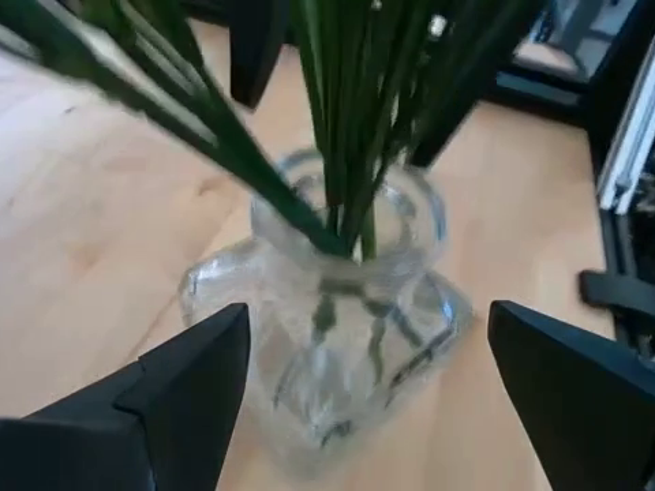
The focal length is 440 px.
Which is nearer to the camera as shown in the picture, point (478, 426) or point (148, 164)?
point (478, 426)

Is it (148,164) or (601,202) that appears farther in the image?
(601,202)

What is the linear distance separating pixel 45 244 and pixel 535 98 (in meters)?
0.406

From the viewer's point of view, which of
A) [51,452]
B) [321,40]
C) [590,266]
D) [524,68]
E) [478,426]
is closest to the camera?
[51,452]

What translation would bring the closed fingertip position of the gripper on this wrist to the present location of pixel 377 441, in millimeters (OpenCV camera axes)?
(12, 65, 82)

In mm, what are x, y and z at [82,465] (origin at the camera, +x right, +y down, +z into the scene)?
(-26, 24, 47)

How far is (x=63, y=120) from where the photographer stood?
0.314 metres

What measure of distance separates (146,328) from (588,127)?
40.6 cm

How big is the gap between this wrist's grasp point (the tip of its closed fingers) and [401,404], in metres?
0.112

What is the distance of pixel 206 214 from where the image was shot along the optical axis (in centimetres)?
27.0

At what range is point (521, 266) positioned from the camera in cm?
27.7

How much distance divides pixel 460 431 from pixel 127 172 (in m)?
0.248

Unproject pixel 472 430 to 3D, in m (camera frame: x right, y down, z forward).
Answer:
(0.066, 0.084, 0.200)

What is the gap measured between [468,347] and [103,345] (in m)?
0.180

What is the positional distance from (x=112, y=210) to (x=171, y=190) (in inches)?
1.45

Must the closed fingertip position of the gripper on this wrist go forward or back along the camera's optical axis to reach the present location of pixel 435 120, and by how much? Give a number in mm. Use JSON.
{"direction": "back", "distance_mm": 20}

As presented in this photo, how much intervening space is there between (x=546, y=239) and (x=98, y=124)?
0.323 metres

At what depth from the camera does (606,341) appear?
78mm

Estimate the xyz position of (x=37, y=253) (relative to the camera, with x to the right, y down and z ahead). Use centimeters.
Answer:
(-15.5, 0.4, 23.4)

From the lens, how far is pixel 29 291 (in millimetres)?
218

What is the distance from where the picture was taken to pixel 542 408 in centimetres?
8.4

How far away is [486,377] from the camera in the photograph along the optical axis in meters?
0.220

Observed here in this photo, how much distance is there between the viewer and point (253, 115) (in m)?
0.351

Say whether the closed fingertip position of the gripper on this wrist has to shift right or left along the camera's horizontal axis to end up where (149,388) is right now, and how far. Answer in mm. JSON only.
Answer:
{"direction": "left", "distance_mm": 35}

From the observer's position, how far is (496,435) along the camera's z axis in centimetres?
20.0

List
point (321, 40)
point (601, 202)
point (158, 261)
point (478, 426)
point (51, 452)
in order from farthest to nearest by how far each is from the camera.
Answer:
point (601, 202) → point (158, 261) → point (478, 426) → point (321, 40) → point (51, 452)

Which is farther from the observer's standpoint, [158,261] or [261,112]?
[261,112]
